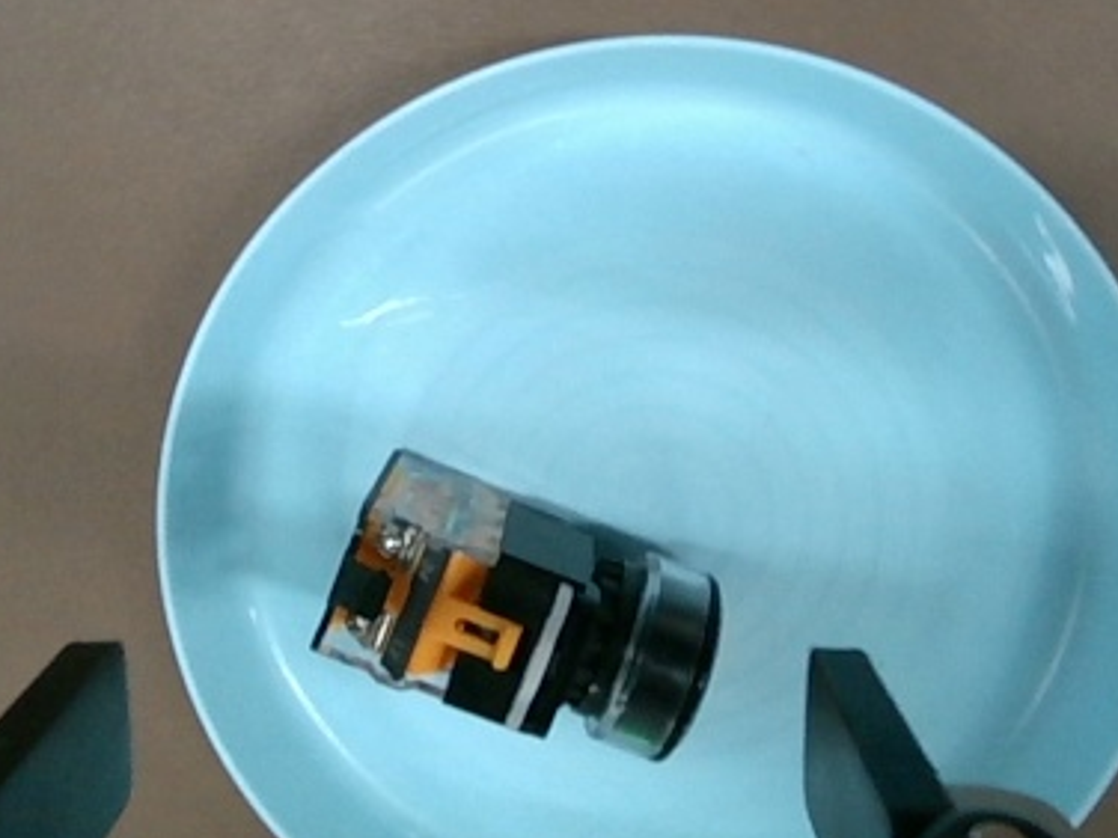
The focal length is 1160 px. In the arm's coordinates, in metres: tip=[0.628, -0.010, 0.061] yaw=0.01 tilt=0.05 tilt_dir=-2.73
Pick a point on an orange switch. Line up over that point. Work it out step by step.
Orange switch: at (515, 607)
Going straight down, the gripper lands at: (486, 619)
Error right in the picture ≈ 0.005 m
Error up in the picture ≈ 0.002 m
Picture right, in the arm's axes = (cos(yaw), sin(yaw)) = (cos(0.01), sin(0.01)) = (1.000, 0.010)
Picture up, in the arm's axes = (-sin(yaw), cos(yaw)) = (-0.010, 1.000)
Move = error right * picture right + error up * picture up = 0.005 * (1.000, 0.010) + 0.002 * (-0.010, 1.000) = (0.005, 0.002) m
Goal = tip + move = (0.628, -0.010) + (0.005, 0.002) = (0.633, -0.008) m
Distance to move = sqrt(0.005^2 + 0.002^2) = 0.005 m
Lined up to begin with (within 0.02 m)? 0.005 < 0.02, so yes
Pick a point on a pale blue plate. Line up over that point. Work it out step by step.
Pale blue plate: at (768, 292)
Going straight down, the gripper lands at: (486, 619)
Error right in the picture ≈ 0.052 m
Error up in the picture ≈ 0.051 m
Picture right, in the arm's axes = (cos(yaw), sin(yaw)) = (cos(0.01), sin(0.01)) = (1.000, 0.010)
Picture up, in the arm's axes = (-sin(yaw), cos(yaw)) = (-0.010, 1.000)
Move = error right * picture right + error up * picture up = 0.052 * (1.000, 0.010) + 0.051 * (-0.010, 1.000) = (0.051, 0.052) m
Goal = tip + move = (0.628, -0.010) + (0.051, 0.052) = (0.679, 0.042) m
Distance to move = sqrt(0.051^2 + 0.052^2) = 0.073 m
Lined up to begin with (within 0.02 m)? 0.073 >= 0.02, so no
